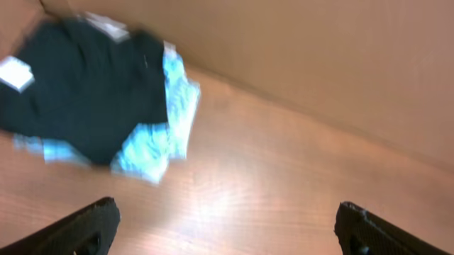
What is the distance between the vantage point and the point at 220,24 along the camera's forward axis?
0.441m

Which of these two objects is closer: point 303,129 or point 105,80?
point 105,80

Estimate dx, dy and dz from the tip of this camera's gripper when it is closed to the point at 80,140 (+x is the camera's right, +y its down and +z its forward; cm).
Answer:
(-21.4, -1.6, 23.8)

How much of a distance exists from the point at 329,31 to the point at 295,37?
5.8 cm

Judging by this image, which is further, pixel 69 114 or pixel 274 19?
pixel 274 19

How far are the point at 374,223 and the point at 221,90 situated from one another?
532 millimetres

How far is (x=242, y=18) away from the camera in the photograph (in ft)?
1.368

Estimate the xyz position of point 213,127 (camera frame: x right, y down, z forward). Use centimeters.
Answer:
(-3.5, -0.2, 54.4)

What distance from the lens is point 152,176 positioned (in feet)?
1.511

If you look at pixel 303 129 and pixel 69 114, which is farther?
pixel 303 129

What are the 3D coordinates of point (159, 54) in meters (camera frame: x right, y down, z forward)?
(-0.125, -0.133, 0.417)

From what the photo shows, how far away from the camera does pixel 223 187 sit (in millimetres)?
504

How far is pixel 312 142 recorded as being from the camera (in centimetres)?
61.8

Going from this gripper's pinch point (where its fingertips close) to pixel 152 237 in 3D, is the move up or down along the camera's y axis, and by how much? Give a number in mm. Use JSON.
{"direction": "down", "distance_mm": 173}

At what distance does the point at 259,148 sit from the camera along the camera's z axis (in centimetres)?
56.2

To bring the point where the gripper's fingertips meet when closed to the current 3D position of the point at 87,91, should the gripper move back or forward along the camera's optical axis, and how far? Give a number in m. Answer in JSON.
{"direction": "forward", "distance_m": 0.238}

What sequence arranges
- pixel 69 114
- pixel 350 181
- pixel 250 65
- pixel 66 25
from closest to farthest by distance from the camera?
pixel 69 114 → pixel 66 25 → pixel 250 65 → pixel 350 181

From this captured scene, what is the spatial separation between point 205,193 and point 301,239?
0.245 m

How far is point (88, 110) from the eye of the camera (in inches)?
13.07

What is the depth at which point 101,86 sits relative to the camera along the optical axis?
33.9 cm

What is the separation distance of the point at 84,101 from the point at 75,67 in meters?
0.051

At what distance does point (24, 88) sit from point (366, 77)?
23.67 inches

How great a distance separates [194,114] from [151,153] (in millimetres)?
173

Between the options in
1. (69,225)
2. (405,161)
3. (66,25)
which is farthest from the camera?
(405,161)

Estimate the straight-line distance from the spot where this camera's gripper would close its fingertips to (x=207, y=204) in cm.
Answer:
40.9

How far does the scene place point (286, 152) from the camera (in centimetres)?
58.2

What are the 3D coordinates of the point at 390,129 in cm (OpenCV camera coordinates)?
(44.0, 0.3, 61.8)
